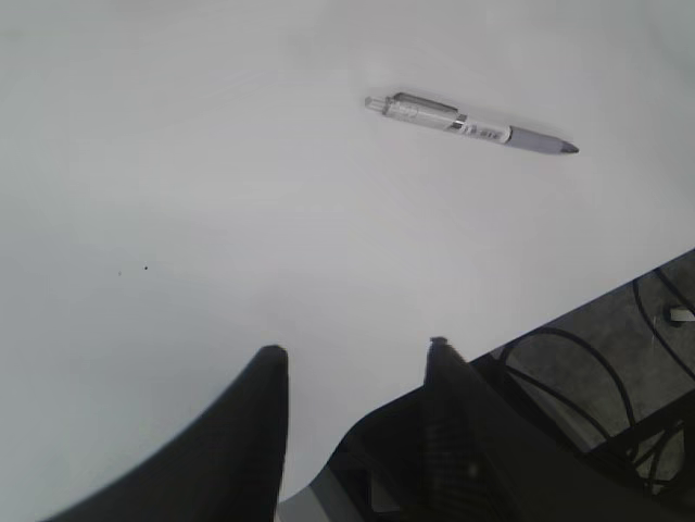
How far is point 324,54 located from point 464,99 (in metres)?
0.093

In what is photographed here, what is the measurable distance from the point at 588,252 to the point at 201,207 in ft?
0.851

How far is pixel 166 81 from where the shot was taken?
0.935 ft

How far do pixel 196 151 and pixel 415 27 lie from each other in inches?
5.98

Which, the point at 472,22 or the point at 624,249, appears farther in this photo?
the point at 624,249

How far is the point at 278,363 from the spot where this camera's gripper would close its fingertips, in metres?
0.022

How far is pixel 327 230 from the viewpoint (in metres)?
0.314

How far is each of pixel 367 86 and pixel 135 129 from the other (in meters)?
0.133

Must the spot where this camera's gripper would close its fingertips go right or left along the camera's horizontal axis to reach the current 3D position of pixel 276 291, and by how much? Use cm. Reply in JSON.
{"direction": "left", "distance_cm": 4.3}

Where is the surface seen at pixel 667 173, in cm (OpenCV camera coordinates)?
(23.1, -5.0, 39.0)

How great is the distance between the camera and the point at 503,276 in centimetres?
35.1

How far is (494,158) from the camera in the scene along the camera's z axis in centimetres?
34.6

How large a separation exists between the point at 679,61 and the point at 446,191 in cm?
21.0

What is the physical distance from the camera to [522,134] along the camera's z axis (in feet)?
1.118

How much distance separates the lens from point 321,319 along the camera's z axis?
1.029ft

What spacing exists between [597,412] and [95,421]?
1259 millimetres

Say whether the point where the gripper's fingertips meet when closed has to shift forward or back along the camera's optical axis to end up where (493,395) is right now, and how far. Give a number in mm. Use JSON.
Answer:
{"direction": "back", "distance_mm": 27}

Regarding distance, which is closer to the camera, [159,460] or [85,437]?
[159,460]

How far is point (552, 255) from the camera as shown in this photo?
1.188 ft

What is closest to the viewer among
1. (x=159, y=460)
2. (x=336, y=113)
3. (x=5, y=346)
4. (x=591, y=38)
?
(x=159, y=460)

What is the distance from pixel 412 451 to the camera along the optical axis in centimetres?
58.4

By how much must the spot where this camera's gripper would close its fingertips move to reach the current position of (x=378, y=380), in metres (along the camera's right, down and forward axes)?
(0.016, 0.051, 0.205)

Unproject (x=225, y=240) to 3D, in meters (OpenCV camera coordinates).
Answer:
(-0.068, -0.001, 0.296)

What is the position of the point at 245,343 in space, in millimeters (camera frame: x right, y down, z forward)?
(-57, 56, 301)

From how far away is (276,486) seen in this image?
4.22 inches

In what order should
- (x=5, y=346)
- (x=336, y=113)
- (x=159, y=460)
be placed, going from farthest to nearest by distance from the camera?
(x=336, y=113) > (x=5, y=346) > (x=159, y=460)

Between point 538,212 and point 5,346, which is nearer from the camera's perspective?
point 5,346
